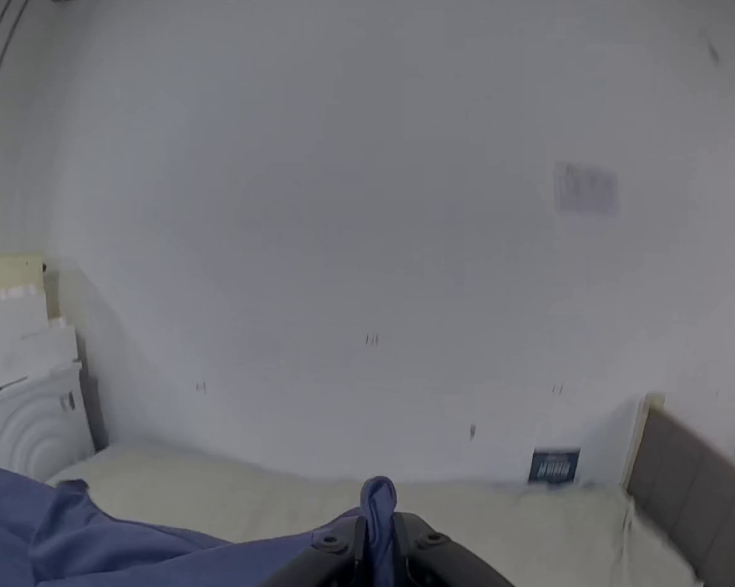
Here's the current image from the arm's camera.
Operator: how far is it the cream-covered bed near column 532, row 548 to pixel column 475, row 446
Robot: 42.2 cm
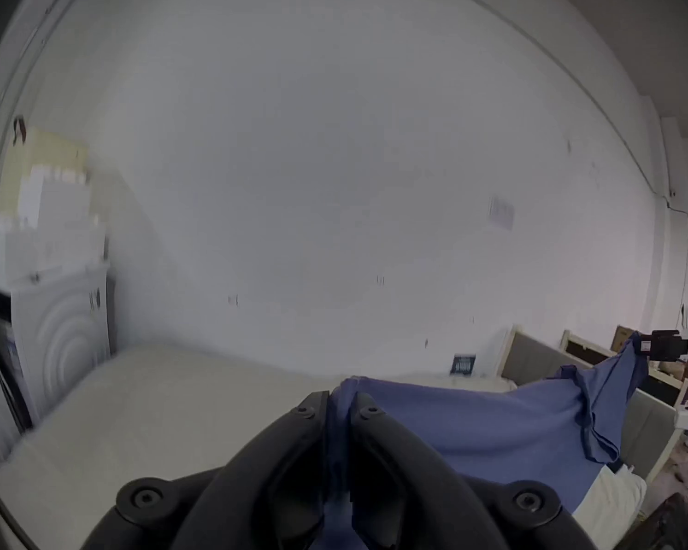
Operator: how far is it pixel column 484, row 118 to pixel column 423, row 60
Robot: 48.9 cm
